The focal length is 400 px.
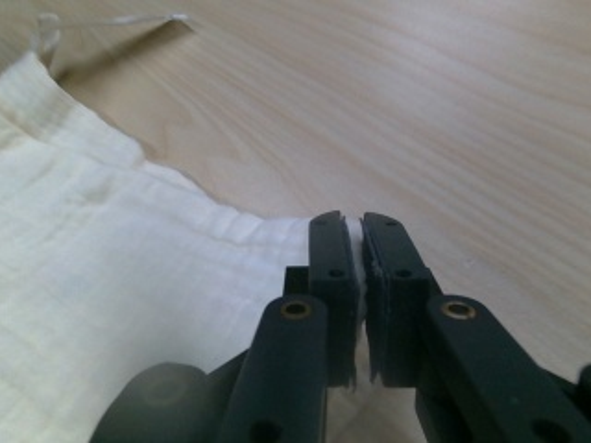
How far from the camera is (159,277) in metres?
0.146

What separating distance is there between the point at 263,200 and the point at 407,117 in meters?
0.074

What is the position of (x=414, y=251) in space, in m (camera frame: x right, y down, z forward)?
(0.025, 0.006, 0.082)

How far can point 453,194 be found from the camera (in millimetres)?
149

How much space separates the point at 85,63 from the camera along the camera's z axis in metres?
0.256

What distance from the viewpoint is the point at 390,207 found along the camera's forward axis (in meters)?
0.152

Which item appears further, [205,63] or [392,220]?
[205,63]

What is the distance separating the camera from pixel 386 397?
117 mm

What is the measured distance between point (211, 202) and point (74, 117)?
0.103 m

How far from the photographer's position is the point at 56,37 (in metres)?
0.283

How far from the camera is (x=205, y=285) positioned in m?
0.137

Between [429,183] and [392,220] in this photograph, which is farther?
[429,183]

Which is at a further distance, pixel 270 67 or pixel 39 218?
pixel 270 67

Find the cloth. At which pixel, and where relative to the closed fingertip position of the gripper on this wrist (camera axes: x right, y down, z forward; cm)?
(45, 277), offset (-11.3, 1.6, 5.1)

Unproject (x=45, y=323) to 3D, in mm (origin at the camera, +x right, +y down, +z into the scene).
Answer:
(-87, 36, 144)

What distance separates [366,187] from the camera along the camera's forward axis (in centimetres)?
16.0

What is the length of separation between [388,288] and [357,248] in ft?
0.073
